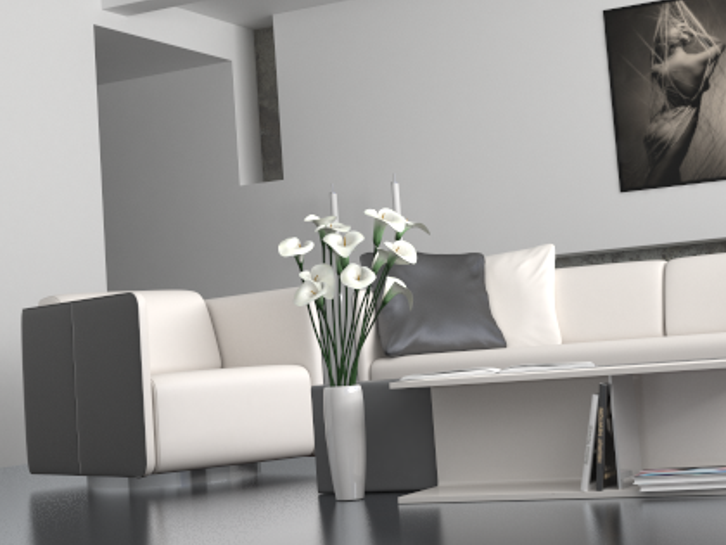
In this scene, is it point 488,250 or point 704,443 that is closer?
point 704,443

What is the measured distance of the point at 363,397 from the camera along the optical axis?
4451 mm

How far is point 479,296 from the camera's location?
20.8 feet

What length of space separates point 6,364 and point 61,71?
1.58 m

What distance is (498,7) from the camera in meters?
8.53

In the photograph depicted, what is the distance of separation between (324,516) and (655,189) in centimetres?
467

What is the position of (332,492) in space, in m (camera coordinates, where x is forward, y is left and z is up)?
(4.49, 0.09, -0.64)

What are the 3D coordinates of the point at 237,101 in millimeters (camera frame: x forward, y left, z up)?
(9353, 775, 1060)

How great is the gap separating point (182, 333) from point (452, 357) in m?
1.05

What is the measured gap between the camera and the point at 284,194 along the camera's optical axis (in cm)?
915

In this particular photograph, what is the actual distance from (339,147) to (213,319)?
3.18 meters

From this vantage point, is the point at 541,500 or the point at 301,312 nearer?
the point at 541,500

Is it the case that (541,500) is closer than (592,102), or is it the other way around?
(541,500)

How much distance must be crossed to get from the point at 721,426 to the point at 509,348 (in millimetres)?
1964

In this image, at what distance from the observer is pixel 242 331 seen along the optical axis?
582cm

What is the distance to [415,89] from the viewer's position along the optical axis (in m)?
8.76

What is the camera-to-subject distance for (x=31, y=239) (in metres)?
7.49

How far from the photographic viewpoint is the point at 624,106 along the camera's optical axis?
322 inches

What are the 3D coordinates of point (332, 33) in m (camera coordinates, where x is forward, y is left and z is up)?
(9.02, 0.18, 1.43)

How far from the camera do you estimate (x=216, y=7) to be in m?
8.92

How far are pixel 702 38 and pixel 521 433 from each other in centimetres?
435

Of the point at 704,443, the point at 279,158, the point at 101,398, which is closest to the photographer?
the point at 704,443

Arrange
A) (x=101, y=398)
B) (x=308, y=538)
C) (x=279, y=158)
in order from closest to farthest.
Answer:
1. (x=308, y=538)
2. (x=101, y=398)
3. (x=279, y=158)
